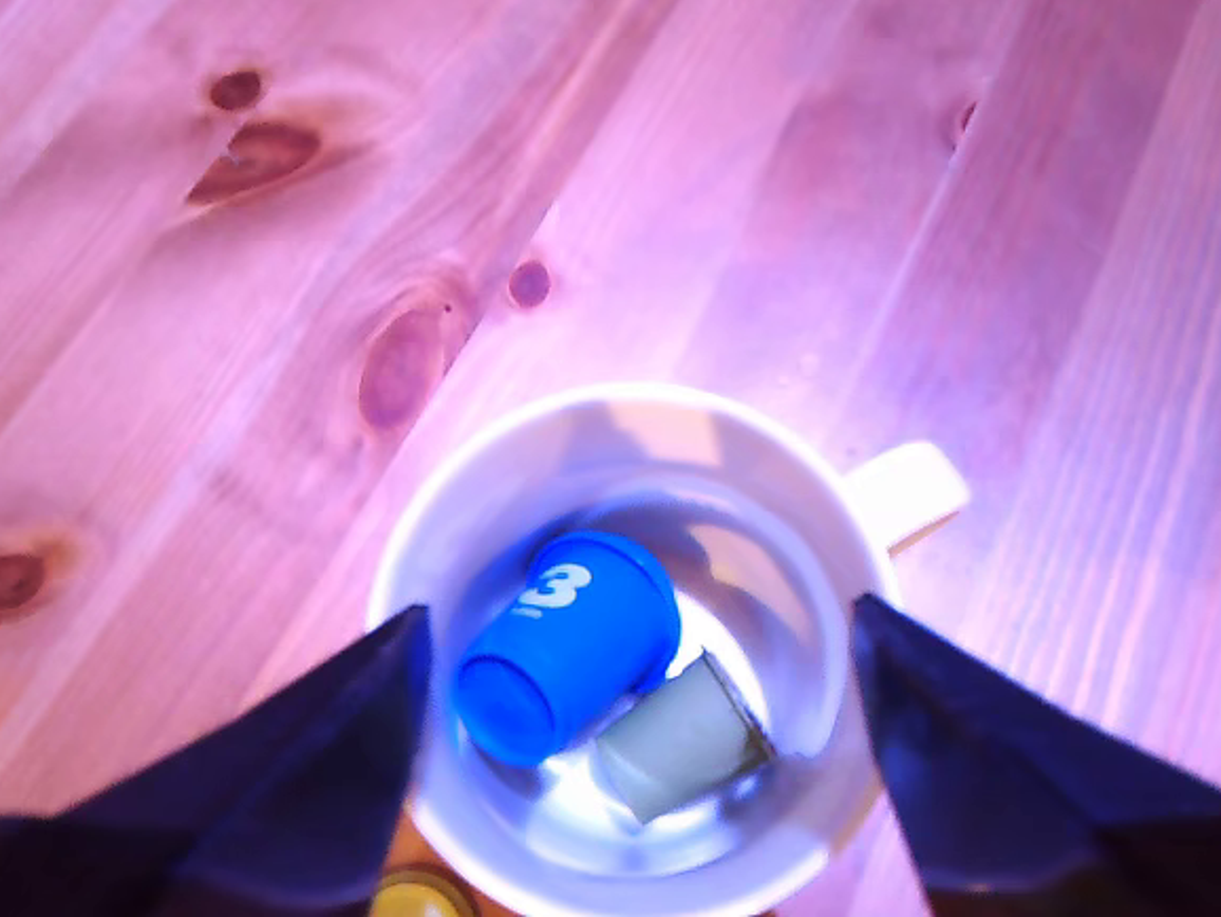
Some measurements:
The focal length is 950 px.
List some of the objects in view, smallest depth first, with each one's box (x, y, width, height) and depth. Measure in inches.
1. blue plastic cup: [452, 530, 230, 237], 6.6 in
2. white mug: [368, 382, 600, 535], 7.1 in

